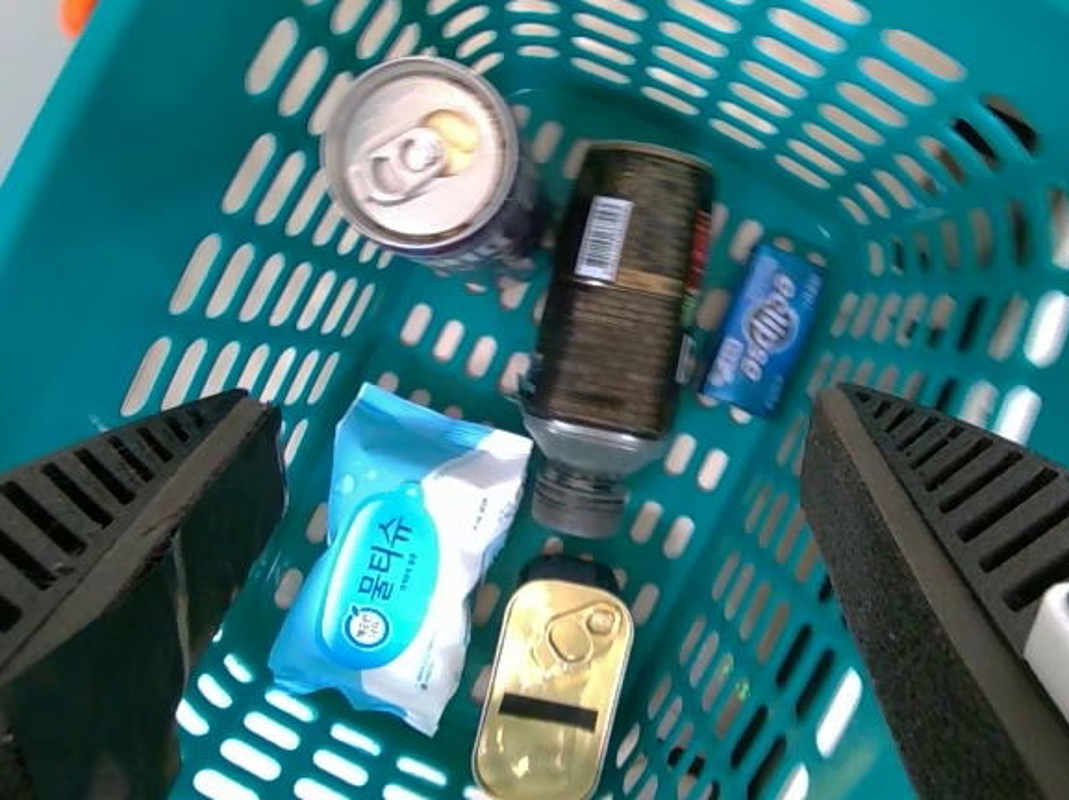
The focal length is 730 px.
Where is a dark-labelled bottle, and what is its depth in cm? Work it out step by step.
Pixel: (612, 310)
Opposite edges: (569, 536), (655, 145)
Size in pixels = √((655 - 569)² + (536 - 145)²) = 400 px
Actual size ≈ 16.5 cm
Depth = focal length × actual size / size in pixels = 730 × 16.5 / 400 = 30.1 cm
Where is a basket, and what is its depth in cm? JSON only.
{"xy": [188, 87], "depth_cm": 17.5}
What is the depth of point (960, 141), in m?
0.241
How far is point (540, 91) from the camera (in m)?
0.347
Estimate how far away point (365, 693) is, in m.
0.310
